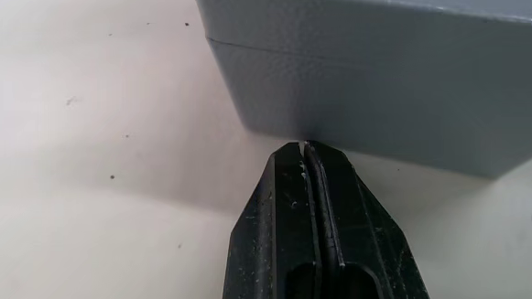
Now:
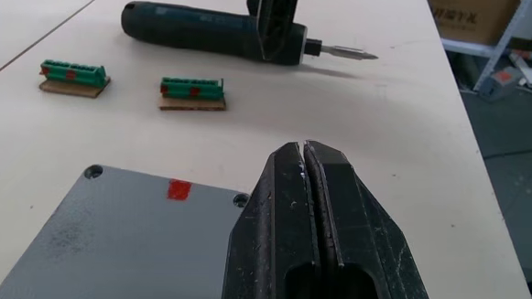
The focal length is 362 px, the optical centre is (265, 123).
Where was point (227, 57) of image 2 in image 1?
out of view
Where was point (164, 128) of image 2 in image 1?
out of view
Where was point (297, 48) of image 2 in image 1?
out of view
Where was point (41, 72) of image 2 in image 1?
out of view
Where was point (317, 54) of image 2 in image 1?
out of view
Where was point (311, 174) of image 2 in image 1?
on the gripper
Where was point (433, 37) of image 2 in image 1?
out of view
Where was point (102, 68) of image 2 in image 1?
out of view
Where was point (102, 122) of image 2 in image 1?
out of view
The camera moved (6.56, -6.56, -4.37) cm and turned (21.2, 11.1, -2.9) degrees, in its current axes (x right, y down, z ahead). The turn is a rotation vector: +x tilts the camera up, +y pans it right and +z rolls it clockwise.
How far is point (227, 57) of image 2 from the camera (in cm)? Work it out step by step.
Same point in image 1: out of view, so can't triangulate
Depth ≈ 33.3 cm
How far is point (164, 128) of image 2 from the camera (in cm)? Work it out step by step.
Same point in image 1: out of view, so can't triangulate
Depth ≈ 25.6 cm
